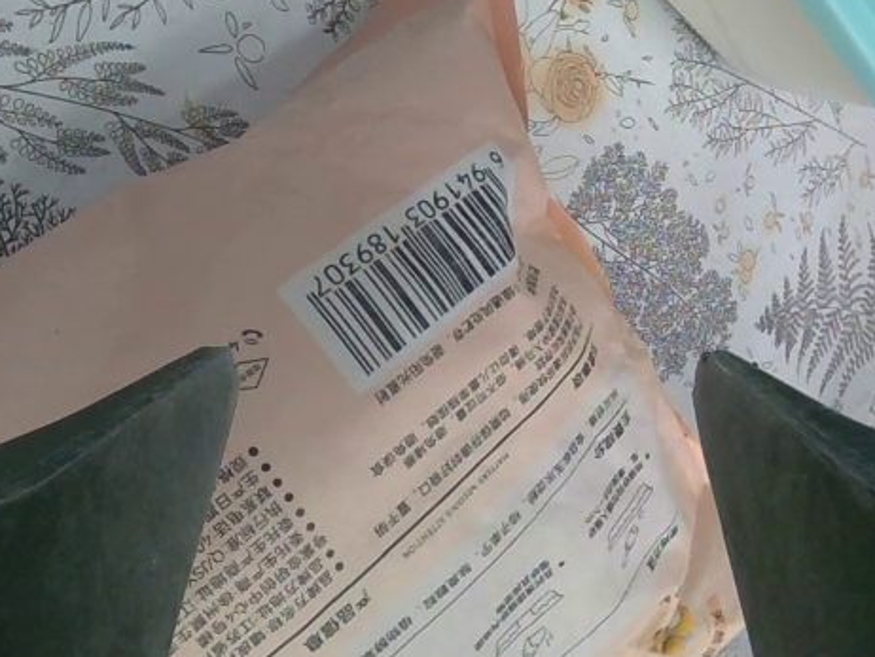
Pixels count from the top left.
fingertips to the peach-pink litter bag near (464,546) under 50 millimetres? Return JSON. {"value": false}
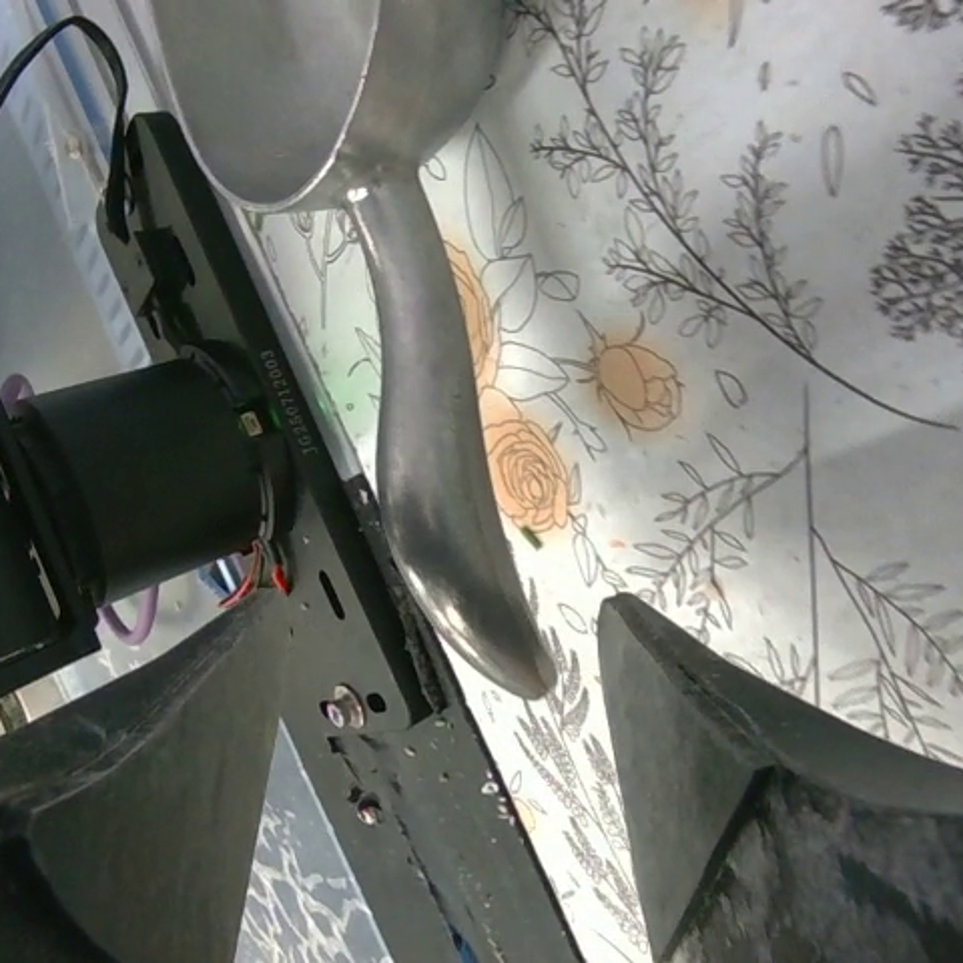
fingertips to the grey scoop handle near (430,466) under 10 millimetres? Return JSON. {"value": false}
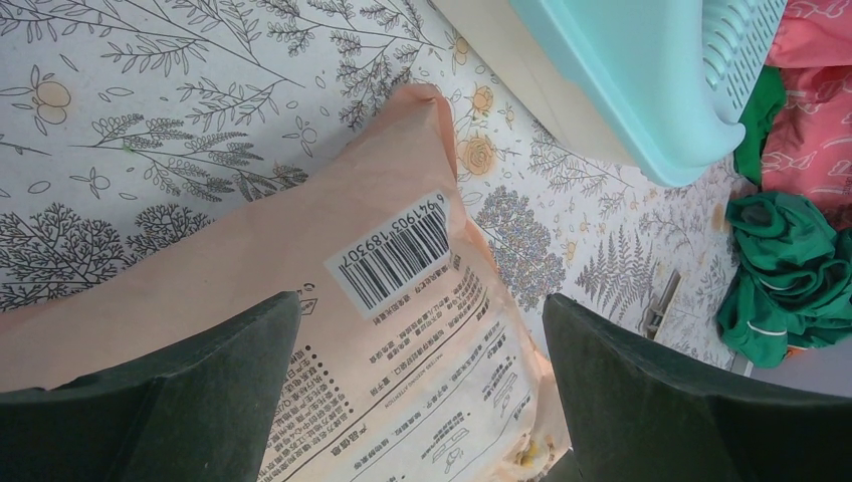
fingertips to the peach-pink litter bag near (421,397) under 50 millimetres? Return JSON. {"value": false}
